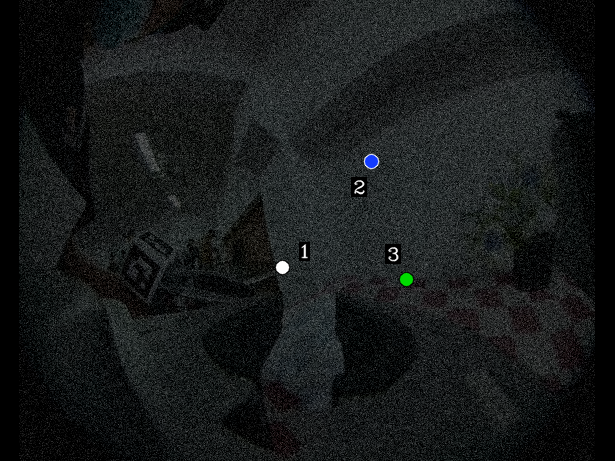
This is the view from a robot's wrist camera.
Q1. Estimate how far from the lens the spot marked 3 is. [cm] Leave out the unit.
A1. 39.7

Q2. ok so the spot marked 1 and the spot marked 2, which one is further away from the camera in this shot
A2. spot marked 1

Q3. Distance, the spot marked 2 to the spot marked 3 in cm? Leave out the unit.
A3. 48.0

